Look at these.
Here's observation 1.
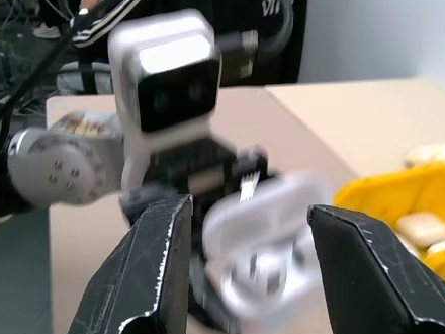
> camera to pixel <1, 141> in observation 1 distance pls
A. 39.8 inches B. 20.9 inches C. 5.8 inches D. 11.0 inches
D
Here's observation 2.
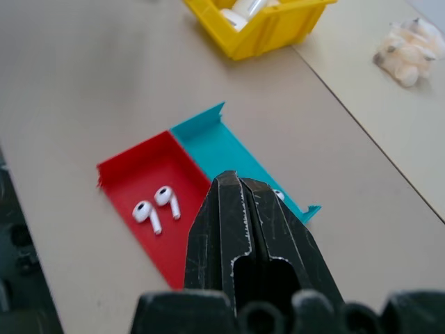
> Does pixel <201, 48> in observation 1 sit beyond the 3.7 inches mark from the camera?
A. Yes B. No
A
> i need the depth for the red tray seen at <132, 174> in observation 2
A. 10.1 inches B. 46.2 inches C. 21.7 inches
A
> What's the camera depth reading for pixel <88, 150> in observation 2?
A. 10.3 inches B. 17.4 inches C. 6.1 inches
A
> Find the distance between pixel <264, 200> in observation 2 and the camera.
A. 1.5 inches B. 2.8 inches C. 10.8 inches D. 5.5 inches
B
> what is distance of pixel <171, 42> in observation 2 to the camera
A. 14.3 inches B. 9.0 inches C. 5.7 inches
A
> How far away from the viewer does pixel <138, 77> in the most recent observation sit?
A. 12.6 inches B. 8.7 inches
A
